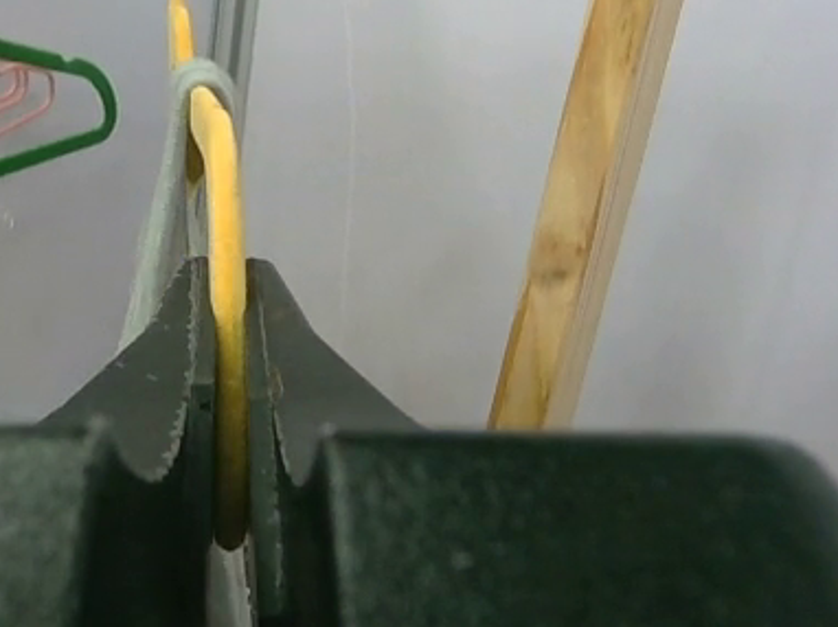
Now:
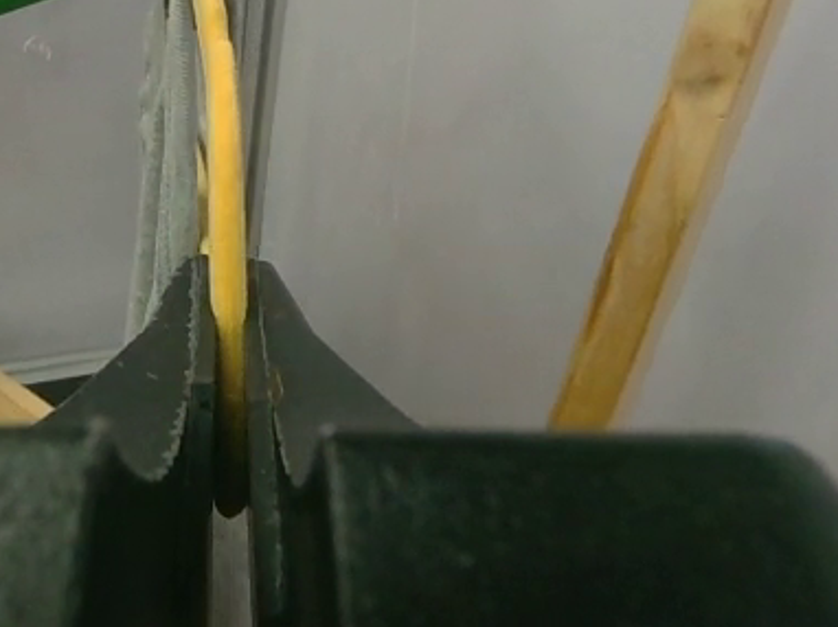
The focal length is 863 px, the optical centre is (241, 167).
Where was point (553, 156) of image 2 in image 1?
[473, 329]
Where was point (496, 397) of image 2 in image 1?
hidden
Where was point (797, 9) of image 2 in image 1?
[660, 204]
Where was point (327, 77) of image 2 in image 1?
[274, 250]
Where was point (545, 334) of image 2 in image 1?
hidden
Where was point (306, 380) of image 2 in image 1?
on the gripper
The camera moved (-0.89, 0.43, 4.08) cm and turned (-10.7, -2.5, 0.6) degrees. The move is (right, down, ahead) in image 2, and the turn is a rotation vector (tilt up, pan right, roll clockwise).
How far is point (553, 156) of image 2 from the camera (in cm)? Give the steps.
Same point in image 1: (473, 329)
Lens distortion: small
Corrected for the turn = (473, 329) rotated by (10.7, 2.5, -0.6) degrees = (510, 164)
Shift in x = 510 - 553 = -43 px
Pixels from centre = 510 - 241 = 269 px
Depth = (focal length * move right - pixels from centre * move ahead) / shift = (863 * (-0.89) - 269 * 4.08) / (-43) = (-768.07 - 1097.52) / (-43) = -1865.59 / (-43) = 43.4 cm
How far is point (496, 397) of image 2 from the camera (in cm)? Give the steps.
Same point in image 1: hidden, so can't triangulate
Estimated depth ≈ 49.4 cm
